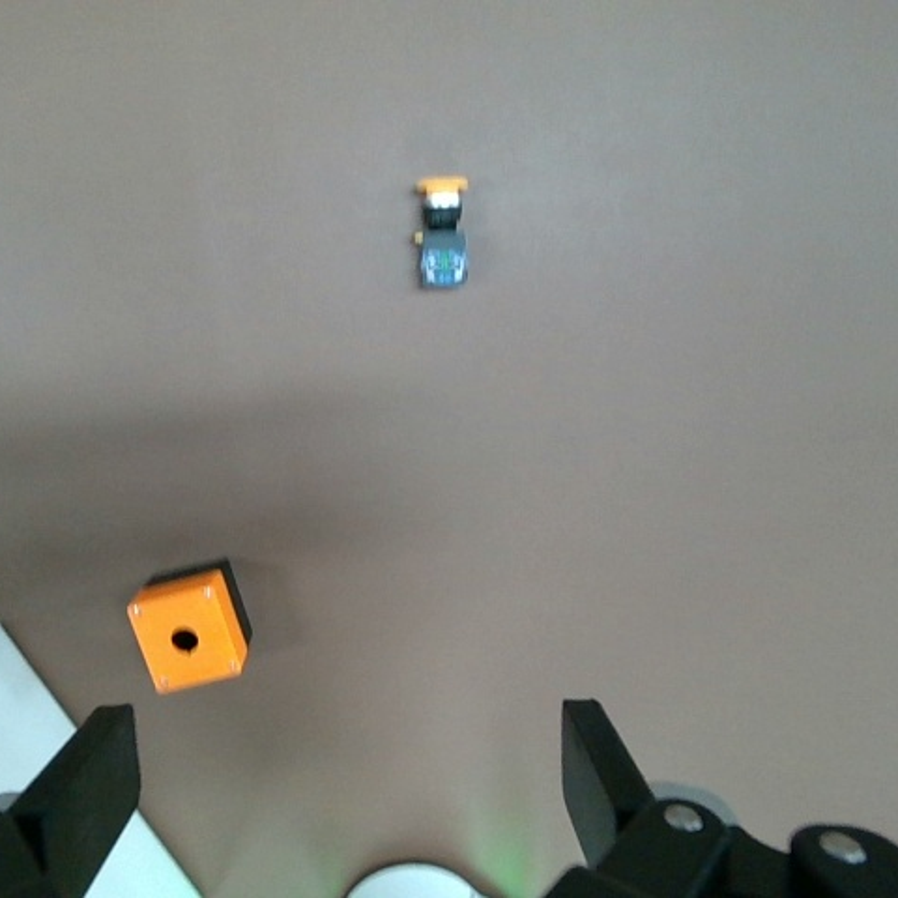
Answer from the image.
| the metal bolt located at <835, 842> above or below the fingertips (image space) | Below |
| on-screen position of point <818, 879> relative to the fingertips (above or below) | Below |
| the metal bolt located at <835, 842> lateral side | Right |
